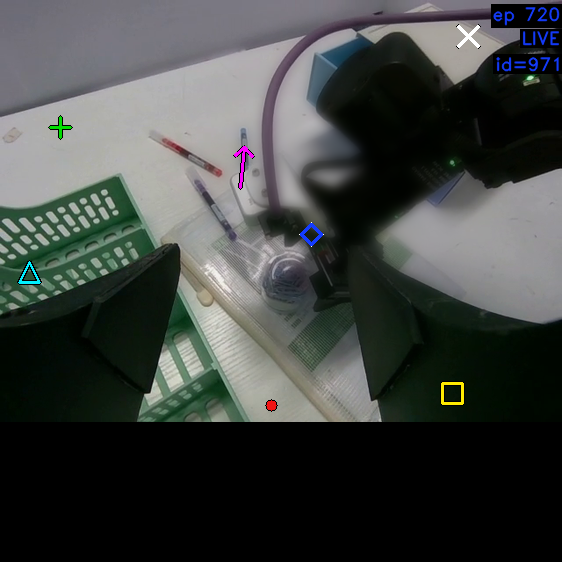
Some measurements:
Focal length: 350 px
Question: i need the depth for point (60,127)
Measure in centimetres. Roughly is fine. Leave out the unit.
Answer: 55

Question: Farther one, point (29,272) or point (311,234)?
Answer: point (29,272)

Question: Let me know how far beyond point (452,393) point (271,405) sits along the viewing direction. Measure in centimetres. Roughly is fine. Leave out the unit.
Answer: 29

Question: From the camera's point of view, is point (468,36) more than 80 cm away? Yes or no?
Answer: No.

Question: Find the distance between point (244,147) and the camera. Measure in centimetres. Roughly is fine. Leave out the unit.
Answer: 54

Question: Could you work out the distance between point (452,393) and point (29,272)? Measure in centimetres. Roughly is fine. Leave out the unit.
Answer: 36

